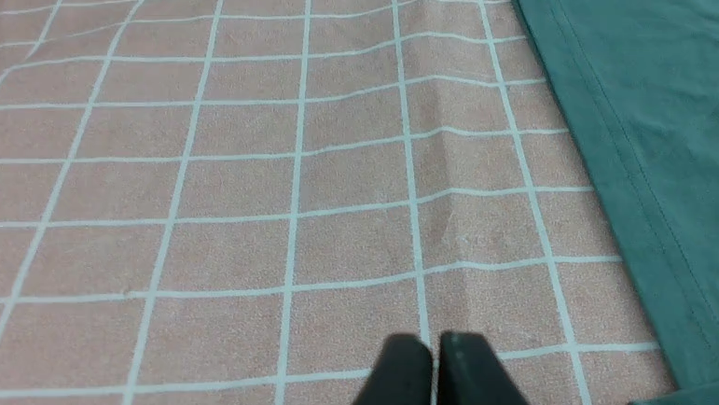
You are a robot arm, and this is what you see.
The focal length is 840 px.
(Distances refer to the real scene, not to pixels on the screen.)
The vector from the spot at pixel (173, 298) to the spot at pixel (515, 301) has a length of 12.3 centimeters.
The picture puts the spot at pixel (515, 4) at a depth of 44.2 centimeters.
The distance between the camera and the spot at pixel (173, 298) comes out to 31.2 centimeters.
